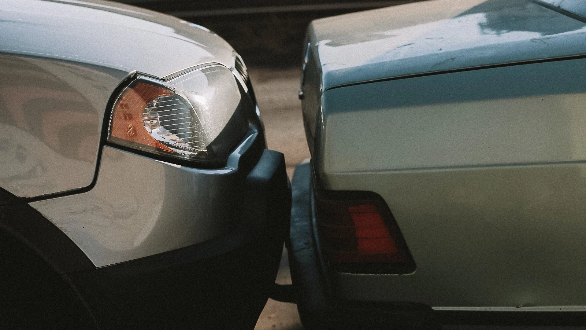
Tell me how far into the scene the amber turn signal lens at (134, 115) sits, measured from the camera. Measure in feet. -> 5.4
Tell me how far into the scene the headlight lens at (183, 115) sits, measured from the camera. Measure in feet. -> 5.6
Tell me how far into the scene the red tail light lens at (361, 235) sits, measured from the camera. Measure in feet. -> 5.2
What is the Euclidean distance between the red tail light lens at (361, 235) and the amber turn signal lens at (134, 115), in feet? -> 1.8
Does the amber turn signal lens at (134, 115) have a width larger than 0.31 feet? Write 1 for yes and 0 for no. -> 1
